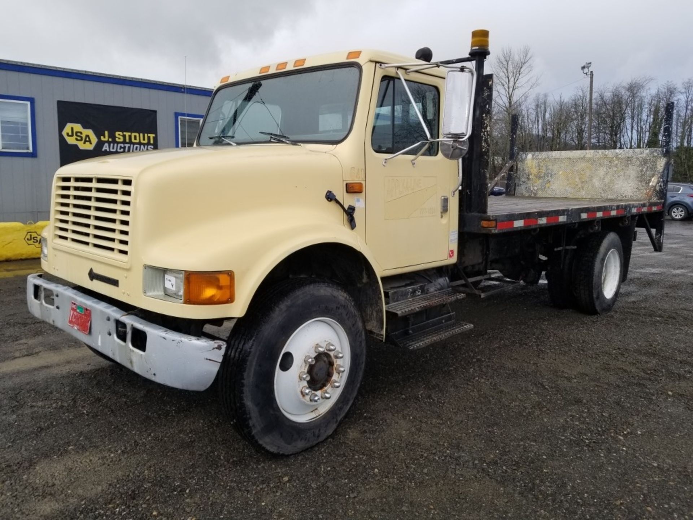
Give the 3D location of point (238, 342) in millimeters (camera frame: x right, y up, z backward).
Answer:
(-570, -431, -2910)

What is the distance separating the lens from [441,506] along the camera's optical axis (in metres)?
2.76

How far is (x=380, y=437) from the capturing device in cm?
343

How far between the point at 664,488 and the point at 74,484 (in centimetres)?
308

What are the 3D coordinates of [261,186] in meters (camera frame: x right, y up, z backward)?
(-0.49, 0.42, -3.20)

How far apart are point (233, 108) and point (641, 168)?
5.47 meters

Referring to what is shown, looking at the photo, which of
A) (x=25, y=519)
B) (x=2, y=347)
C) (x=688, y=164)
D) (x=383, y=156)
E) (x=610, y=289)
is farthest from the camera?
(x=688, y=164)

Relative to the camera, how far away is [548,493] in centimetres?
286

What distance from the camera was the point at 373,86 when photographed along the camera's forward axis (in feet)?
12.1

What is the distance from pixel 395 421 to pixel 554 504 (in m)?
1.13

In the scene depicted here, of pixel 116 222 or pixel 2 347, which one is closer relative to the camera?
pixel 116 222

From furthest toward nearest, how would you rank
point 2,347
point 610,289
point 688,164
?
point 688,164 > point 610,289 > point 2,347

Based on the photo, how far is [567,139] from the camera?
39031 mm

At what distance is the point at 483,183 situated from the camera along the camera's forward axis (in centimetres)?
446

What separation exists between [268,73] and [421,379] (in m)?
2.65

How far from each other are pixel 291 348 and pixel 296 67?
82.7 inches

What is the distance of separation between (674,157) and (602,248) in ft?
97.1

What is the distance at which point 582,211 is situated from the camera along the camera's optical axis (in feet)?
18.8

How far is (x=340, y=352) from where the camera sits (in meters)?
3.35

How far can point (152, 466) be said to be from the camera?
3.07m

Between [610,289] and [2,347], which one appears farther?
[610,289]

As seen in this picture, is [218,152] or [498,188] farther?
[498,188]

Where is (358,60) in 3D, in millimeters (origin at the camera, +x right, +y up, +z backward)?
(78, 1333, -3701)
